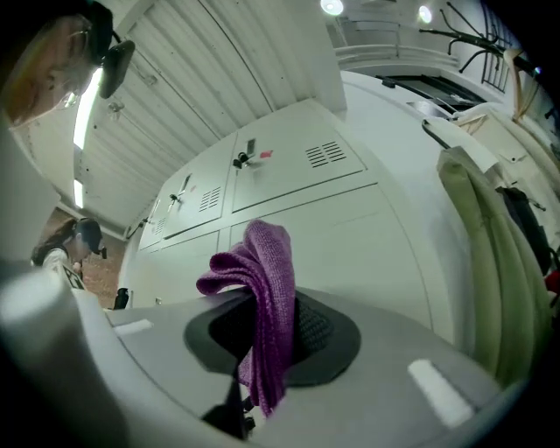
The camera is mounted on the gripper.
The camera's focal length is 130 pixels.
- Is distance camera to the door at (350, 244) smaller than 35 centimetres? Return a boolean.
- true
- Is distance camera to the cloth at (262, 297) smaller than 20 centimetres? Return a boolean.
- true
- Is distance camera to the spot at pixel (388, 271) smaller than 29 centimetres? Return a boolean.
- true
